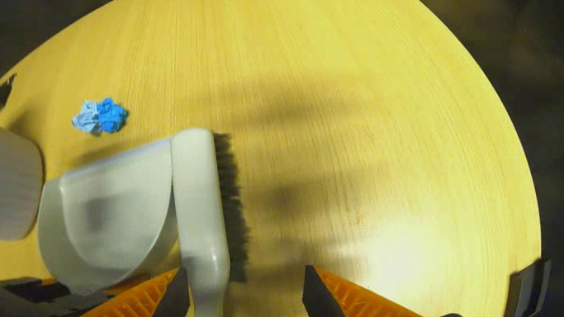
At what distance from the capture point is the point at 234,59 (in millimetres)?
286

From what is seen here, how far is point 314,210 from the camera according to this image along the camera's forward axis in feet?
0.734

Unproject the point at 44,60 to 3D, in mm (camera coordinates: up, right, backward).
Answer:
(261, -504, -367)

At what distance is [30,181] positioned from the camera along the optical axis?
0.755 ft

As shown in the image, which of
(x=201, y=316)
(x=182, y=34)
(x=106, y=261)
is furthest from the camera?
(x=182, y=34)

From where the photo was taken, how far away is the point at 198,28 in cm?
31.5

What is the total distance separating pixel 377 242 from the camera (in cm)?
20.9

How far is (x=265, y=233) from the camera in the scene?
221 mm

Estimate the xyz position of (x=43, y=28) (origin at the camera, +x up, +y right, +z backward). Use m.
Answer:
(0.375, -0.543, -0.360)

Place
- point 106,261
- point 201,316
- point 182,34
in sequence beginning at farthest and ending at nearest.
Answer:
point 182,34 > point 106,261 > point 201,316

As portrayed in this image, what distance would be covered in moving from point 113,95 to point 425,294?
44.0cm

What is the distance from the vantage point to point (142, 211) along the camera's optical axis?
0.223 meters

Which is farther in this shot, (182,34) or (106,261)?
(182,34)

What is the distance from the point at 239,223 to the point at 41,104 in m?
0.431

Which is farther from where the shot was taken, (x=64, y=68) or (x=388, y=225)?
(x=64, y=68)

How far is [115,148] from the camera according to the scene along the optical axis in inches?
10.41

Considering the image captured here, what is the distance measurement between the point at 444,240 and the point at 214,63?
323mm

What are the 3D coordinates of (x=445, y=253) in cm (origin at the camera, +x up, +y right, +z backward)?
(-9.4, 15.6, -19.8)

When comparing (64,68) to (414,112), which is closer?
(414,112)

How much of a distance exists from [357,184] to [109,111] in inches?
11.18

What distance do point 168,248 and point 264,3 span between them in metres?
0.368

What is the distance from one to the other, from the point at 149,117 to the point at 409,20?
0.369 meters

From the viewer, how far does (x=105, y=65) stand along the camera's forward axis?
0.317m
